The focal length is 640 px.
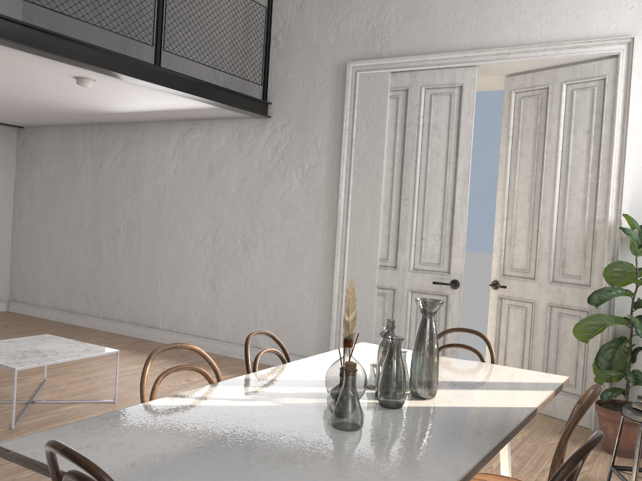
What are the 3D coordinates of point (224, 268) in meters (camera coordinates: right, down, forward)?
(-1.00, 0.29, 6.70)

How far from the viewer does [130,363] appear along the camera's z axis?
604 centimetres

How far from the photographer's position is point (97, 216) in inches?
303

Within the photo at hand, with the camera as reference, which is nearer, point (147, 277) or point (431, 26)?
point (431, 26)

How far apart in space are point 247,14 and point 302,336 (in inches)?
122

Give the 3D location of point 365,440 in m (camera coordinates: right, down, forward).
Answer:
(0.14, 0.61, 1.98)

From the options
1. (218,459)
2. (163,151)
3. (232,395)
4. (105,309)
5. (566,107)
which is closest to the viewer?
(218,459)

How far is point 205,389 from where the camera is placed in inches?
95.9

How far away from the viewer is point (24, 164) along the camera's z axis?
844 cm

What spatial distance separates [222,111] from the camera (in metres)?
6.25

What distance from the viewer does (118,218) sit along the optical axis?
7.52m

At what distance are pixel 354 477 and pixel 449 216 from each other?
403 centimetres

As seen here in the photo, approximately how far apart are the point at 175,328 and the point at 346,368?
527 centimetres

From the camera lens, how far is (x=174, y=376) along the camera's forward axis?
5.69 meters

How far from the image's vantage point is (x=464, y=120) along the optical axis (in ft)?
17.8

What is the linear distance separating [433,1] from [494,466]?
3.79 meters

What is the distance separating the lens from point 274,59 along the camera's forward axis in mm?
6394

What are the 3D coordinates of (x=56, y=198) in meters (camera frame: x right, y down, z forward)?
(-3.35, -0.53, 8.10)

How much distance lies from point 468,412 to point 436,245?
3290mm

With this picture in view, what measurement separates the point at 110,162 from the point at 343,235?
10.7 ft

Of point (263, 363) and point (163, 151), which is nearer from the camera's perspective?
point (263, 363)

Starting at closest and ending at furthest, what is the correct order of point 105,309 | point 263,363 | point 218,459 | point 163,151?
point 218,459 → point 263,363 → point 163,151 → point 105,309

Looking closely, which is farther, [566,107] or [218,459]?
[566,107]
